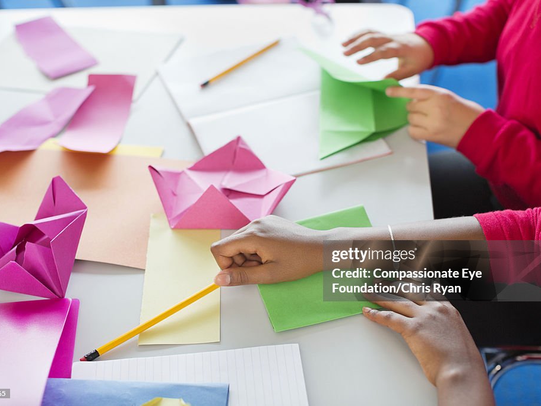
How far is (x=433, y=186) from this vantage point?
986 millimetres

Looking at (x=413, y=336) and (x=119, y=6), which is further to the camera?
(x=119, y=6)

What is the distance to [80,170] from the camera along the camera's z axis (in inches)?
31.5

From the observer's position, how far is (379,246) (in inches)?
27.7

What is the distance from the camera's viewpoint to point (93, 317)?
634 mm

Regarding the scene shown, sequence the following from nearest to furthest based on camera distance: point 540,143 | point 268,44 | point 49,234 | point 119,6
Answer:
point 49,234
point 540,143
point 268,44
point 119,6

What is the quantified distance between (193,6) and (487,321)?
80 centimetres

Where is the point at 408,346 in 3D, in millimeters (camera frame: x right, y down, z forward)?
(154, 160, 612)

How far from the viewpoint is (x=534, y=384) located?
1.20 m

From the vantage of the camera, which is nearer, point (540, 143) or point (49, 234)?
point (49, 234)

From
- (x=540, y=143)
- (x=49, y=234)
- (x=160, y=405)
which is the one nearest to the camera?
(x=160, y=405)

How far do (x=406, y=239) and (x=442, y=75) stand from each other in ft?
4.61

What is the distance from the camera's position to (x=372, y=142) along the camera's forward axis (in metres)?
0.85

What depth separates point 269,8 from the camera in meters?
1.09

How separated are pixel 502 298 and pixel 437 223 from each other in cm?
19

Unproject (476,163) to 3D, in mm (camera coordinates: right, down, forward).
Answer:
(327, -63, 867)

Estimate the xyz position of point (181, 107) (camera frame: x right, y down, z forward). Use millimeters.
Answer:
(-147, -158, 899)

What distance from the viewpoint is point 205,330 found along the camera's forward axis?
62 centimetres

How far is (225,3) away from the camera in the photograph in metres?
1.96

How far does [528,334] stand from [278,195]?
0.42 meters

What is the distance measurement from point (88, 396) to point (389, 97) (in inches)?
25.1

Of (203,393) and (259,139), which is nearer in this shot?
(203,393)

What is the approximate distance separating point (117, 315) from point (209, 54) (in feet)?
1.78
